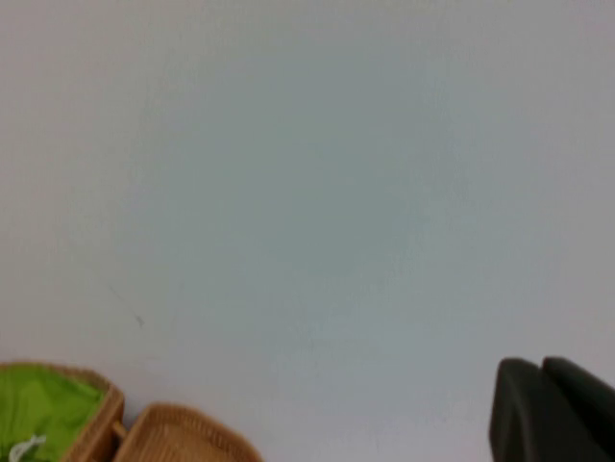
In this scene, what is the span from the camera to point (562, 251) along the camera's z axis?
0.534 m

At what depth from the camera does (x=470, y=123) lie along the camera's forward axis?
50.0 centimetres

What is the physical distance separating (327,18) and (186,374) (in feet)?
1.239

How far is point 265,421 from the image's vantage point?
24.81 inches

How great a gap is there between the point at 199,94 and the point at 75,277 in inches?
8.86

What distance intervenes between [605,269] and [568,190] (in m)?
0.086

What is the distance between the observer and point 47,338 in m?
0.615

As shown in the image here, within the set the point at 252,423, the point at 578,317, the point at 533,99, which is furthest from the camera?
the point at 252,423

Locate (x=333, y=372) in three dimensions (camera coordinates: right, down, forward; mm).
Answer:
(30, 131, 601)

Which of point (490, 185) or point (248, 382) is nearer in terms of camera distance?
point (490, 185)

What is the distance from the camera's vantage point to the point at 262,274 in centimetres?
56.8

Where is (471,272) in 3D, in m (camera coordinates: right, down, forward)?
(0.156, 0.027, 0.549)

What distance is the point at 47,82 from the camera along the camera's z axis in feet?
1.703

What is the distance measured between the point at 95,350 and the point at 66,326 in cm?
3.8

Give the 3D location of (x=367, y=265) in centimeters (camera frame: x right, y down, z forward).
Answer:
(6.0, 2.0, 55.5)

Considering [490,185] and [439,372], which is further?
[439,372]

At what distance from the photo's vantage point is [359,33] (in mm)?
482

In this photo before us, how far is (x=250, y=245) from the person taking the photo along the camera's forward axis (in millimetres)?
558

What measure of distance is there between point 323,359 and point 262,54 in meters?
0.300

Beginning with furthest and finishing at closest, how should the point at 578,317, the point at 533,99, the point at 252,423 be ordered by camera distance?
the point at 252,423 → the point at 578,317 → the point at 533,99

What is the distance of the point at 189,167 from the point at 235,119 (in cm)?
6.3

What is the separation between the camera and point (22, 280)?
1.940 ft

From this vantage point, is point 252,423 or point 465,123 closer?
point 465,123
